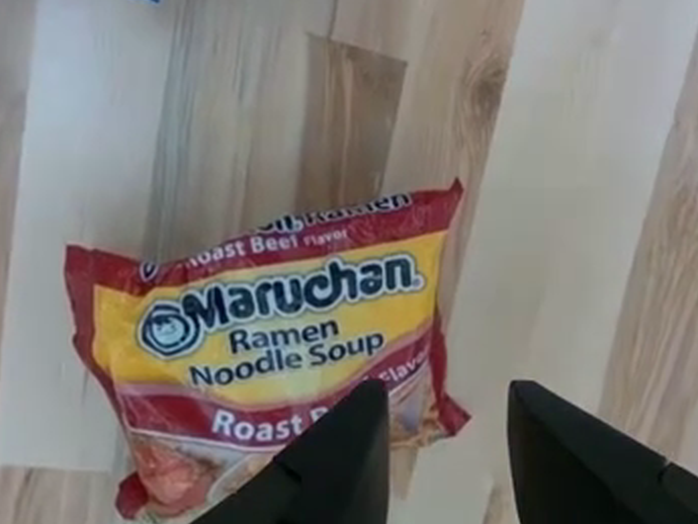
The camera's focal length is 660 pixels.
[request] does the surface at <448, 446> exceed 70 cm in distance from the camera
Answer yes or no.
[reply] No
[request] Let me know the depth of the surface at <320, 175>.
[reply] 26.1 cm
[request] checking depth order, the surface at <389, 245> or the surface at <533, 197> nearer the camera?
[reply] The surface at <389, 245>
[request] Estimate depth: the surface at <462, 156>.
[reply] 27.4 cm
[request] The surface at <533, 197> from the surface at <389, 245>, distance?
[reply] 9.4 cm
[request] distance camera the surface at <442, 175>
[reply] 27.3 cm
